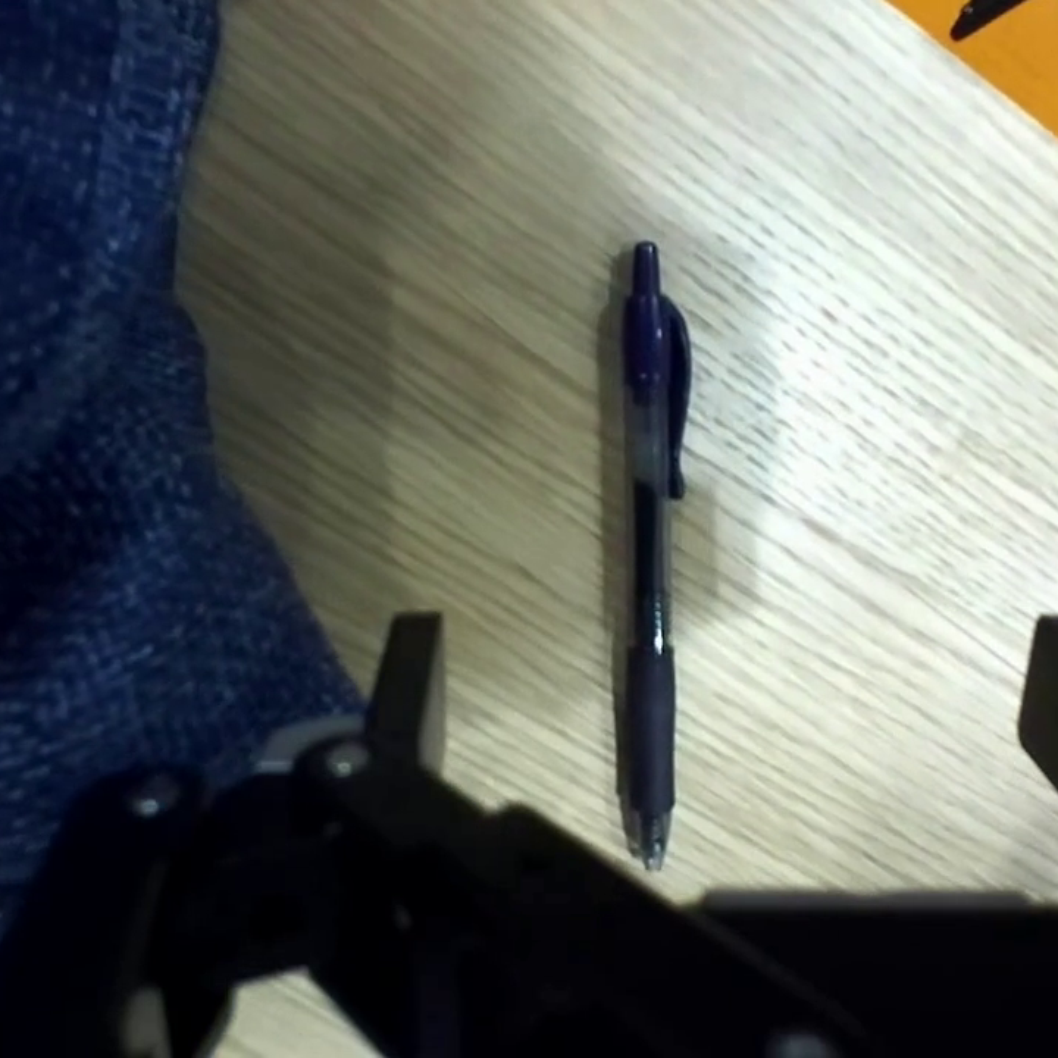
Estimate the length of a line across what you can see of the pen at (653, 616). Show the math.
Real span ≈ 14.4 cm
Endpoints: (652, 869), (656, 247)
Span in pixels = √((656 - 652)² + (869 - 247)²) = 622 px
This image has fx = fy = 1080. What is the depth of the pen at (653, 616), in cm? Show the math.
Distance from the camera = focal length · real span / span in pixels = 1080 · 14.4 / 622 = 25.0 cm
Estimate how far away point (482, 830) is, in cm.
9.6
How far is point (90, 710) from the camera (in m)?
0.162
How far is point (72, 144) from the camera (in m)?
0.160
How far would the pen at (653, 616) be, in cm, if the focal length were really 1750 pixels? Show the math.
Distance from the camera = focal length · real span / span in pixels = 1750 · 14.4 / 622 = 40.5 cm
